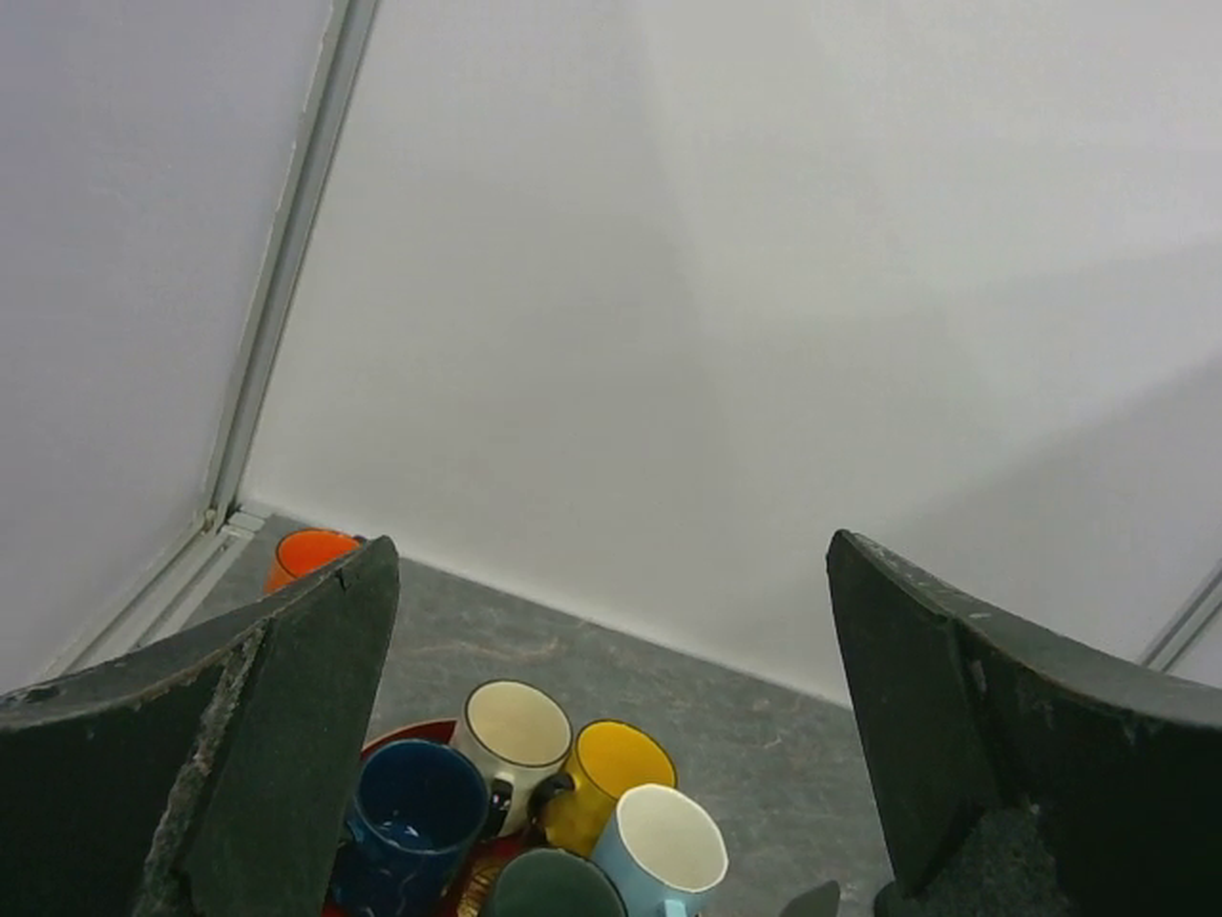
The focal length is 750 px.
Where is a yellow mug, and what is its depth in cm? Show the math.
Location: (613, 759)
Edge pixels: (539, 828), (652, 740)
Apparent size = √((652 − 539)² + (828 − 740)²) = 143 px
Actual size ≈ 11.3 cm
Distance = focal length × actual size ÷ apparent size = 750 × 11.3 ÷ 143 = 59.3 cm
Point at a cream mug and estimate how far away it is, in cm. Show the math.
Location: (516, 734)
Edge pixels: (456, 727), (542, 780)
Apparent size = √((542 − 456)² + (780 − 727)²) = 101 px
Actual size ≈ 7.4 cm
Distance = focal length × actual size ÷ apparent size = 750 × 7.4 ÷ 101 = 55.0 cm
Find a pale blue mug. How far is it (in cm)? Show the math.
Location: (659, 851)
Edge pixels: (606, 829), (717, 885)
Apparent size = √((717 − 606)² + (885 − 829)²) = 124 px
Actual size ≈ 8.0 cm
Distance = focal length × actual size ÷ apparent size = 750 × 8.0 ÷ 124 = 48.4 cm
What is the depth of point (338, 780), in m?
0.117
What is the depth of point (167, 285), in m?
0.547
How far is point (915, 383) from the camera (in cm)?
85.4
